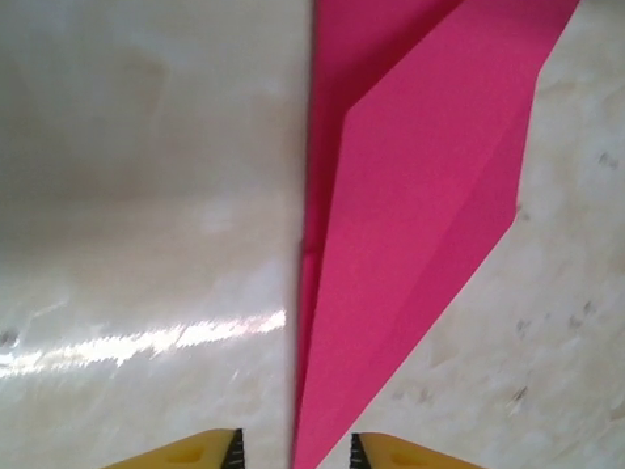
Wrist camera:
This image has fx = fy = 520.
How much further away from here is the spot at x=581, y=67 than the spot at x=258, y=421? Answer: 3.2 centimetres
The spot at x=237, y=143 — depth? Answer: 13.9 centimetres
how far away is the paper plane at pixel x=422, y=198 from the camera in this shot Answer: 17.1 centimetres
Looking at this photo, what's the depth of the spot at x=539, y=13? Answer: 17.3 centimetres
